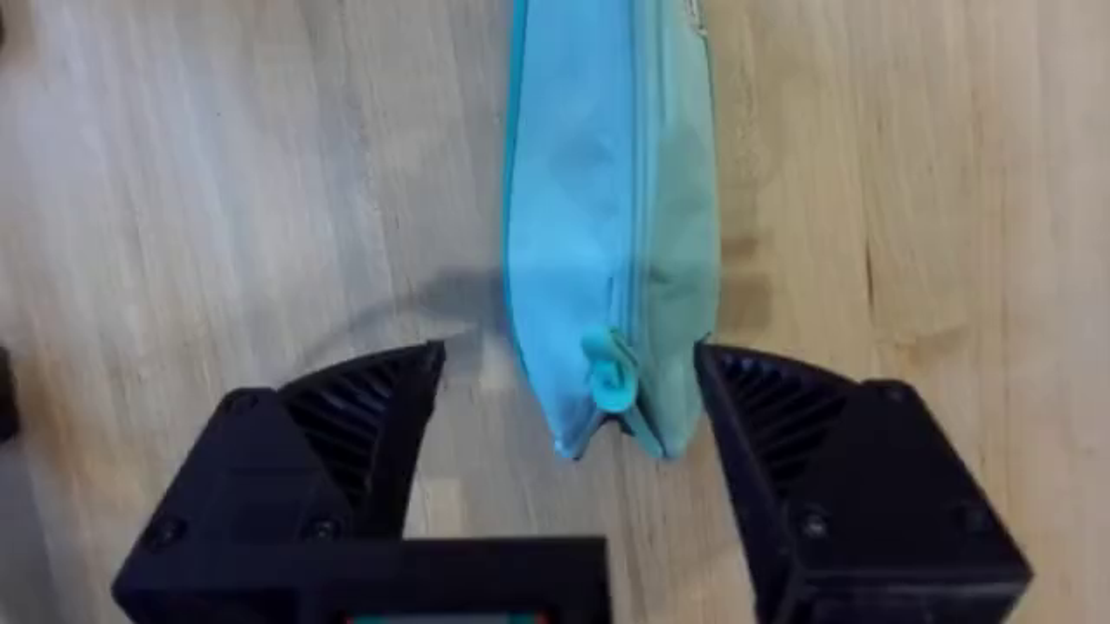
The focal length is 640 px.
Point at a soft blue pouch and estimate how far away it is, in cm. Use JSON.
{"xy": [611, 172], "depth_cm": 20.9}
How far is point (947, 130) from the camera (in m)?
0.302
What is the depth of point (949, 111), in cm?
30.1
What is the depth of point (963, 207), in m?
0.306
